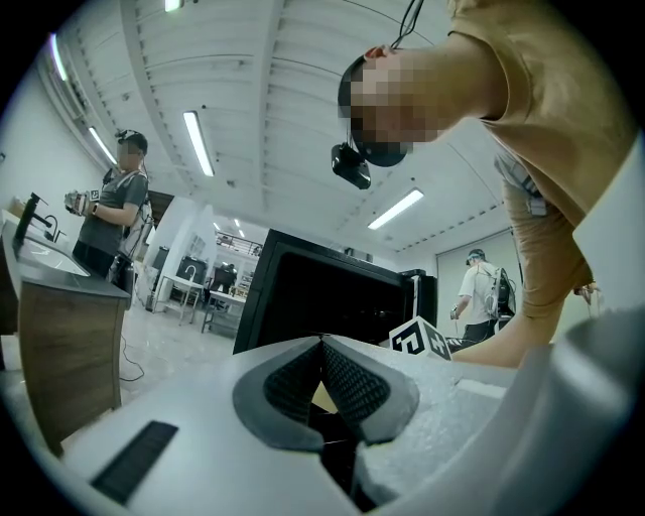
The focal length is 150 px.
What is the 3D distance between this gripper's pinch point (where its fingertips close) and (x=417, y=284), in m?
0.377

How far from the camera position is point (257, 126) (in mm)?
1512

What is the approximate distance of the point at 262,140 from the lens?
184.6 cm

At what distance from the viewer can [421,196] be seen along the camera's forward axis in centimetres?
194.1

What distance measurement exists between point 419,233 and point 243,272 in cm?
588.6

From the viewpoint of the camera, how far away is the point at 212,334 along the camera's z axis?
2454mm

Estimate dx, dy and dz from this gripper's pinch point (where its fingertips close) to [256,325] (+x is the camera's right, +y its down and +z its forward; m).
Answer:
(-0.126, 0.065, 0.136)

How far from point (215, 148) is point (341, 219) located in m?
3.056

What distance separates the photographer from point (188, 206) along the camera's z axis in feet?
10.413

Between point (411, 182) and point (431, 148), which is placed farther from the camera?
point (411, 182)

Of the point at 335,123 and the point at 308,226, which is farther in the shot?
the point at 308,226

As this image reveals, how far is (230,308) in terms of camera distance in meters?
3.557

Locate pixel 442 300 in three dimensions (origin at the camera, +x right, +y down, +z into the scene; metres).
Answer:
(2.875, 1.019, 3.033)

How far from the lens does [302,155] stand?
215.0 cm

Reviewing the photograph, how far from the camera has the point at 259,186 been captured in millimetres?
2669

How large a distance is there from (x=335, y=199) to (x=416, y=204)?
1.630 meters

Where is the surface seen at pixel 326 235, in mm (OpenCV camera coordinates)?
(83, -646, 4192)

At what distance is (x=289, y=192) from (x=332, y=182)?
99.2cm

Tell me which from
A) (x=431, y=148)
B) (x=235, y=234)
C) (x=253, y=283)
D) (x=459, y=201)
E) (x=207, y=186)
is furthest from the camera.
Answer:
(x=235, y=234)

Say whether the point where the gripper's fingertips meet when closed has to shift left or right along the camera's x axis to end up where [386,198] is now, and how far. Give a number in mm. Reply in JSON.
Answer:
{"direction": "right", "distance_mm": 1195}

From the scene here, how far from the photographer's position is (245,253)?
5.218 metres

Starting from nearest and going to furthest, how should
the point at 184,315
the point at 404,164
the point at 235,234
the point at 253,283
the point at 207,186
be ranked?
the point at 253,283, the point at 404,164, the point at 184,315, the point at 207,186, the point at 235,234

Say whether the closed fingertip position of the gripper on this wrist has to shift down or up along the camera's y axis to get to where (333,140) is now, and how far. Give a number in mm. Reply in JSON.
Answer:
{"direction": "up", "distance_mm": 1711}

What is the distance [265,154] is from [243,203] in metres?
1.827

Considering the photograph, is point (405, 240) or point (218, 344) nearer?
point (218, 344)

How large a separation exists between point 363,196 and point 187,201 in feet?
14.739

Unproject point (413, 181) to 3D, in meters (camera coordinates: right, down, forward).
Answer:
(1.496, -1.267, 2.142)
